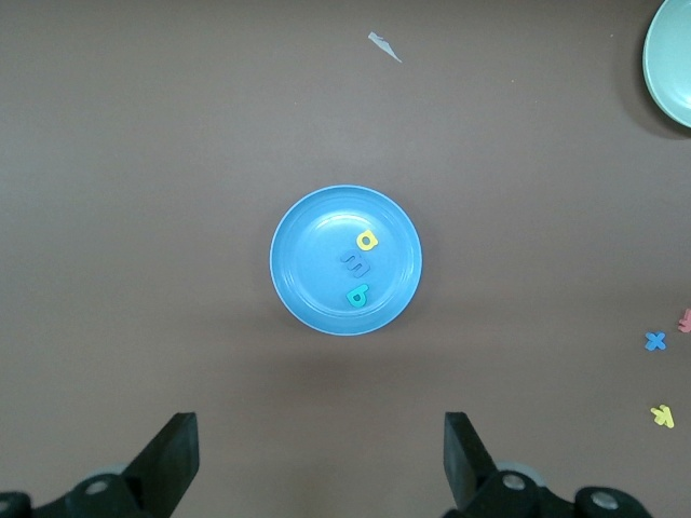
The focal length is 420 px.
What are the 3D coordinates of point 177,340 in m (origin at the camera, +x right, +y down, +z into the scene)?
(-0.239, 0.107, 0.581)

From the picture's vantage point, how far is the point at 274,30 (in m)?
0.537

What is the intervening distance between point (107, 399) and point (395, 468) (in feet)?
1.390

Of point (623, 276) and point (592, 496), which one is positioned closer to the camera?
point (592, 496)

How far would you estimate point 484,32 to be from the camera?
53.7 centimetres

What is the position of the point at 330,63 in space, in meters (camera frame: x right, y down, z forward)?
(-0.023, -0.261, 0.541)

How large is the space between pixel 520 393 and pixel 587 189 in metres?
0.295

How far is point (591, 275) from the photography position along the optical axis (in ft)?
1.871

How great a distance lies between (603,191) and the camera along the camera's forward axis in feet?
1.830

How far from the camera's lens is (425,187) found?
1.830 ft

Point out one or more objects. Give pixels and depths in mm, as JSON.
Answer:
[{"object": "blue plate", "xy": [313, 291], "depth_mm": 565}]

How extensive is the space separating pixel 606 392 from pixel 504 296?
205 millimetres

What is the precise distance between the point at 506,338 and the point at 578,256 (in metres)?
0.148

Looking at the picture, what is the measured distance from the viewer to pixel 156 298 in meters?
0.574

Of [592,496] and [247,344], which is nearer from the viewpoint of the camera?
[592,496]

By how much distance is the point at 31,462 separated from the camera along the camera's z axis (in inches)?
23.63

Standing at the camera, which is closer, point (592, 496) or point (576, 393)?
point (592, 496)

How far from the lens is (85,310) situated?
0.577m
